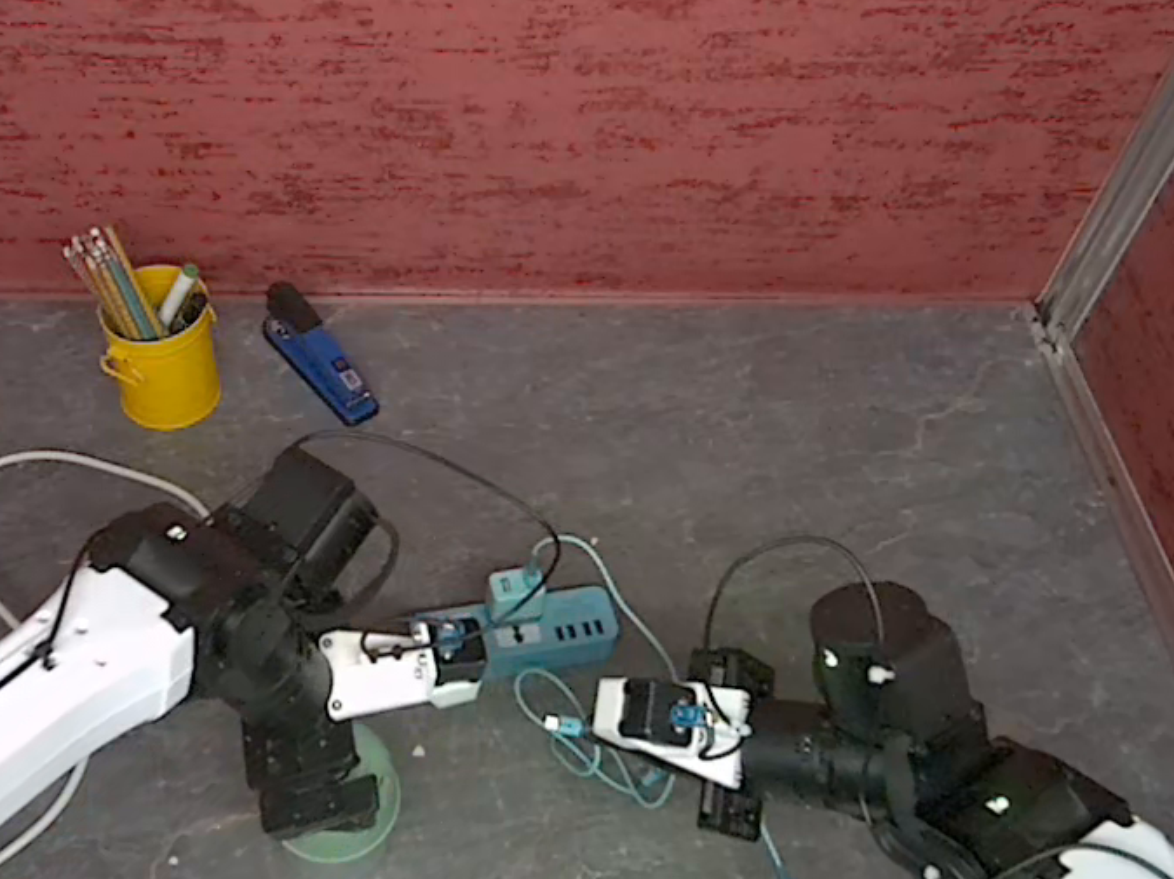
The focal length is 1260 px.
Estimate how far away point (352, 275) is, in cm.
124.0
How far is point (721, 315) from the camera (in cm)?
123.2
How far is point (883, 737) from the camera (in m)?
0.631
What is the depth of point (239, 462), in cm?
110.9
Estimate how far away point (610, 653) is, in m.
0.984
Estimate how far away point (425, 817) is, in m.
0.912
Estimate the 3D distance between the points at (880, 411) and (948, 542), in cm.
14.4
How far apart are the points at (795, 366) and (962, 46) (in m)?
0.310
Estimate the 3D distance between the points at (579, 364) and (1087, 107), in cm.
49.0
